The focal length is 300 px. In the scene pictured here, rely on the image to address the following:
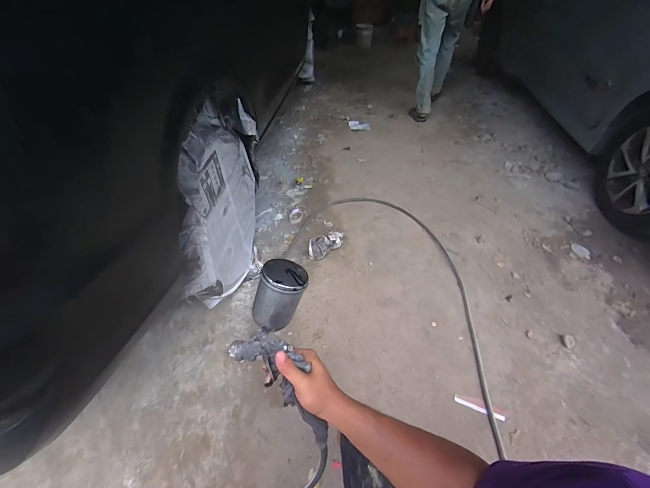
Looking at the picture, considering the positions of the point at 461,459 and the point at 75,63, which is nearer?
the point at 461,459

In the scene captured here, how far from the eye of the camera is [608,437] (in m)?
0.855

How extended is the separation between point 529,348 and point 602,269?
0.571 m

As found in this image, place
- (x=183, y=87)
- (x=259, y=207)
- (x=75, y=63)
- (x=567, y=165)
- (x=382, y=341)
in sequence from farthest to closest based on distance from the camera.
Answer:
(x=567, y=165)
(x=259, y=207)
(x=382, y=341)
(x=183, y=87)
(x=75, y=63)

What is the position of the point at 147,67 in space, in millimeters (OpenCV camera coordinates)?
(-370, -367, 629)

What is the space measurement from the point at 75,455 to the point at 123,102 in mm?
941

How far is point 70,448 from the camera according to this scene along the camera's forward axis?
2.763 feet

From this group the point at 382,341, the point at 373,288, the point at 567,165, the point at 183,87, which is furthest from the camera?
the point at 567,165

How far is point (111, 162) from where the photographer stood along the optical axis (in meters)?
0.554

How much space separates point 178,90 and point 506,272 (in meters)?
1.333

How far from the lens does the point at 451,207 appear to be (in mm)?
1649

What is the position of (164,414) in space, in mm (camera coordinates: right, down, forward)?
(-483, 512, 908)

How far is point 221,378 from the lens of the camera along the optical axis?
3.162ft

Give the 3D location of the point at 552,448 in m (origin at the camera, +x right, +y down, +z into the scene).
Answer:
(0.621, 0.560, 0.825)

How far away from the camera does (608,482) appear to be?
0.643 ft

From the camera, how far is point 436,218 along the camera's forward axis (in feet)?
5.189

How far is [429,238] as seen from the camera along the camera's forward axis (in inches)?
56.64

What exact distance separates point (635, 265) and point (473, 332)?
79.6 centimetres

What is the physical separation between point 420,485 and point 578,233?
146.8cm

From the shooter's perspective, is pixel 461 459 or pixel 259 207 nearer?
pixel 461 459

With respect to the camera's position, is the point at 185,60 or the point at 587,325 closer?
the point at 185,60

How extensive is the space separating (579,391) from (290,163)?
179.6cm

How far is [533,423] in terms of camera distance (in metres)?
0.862
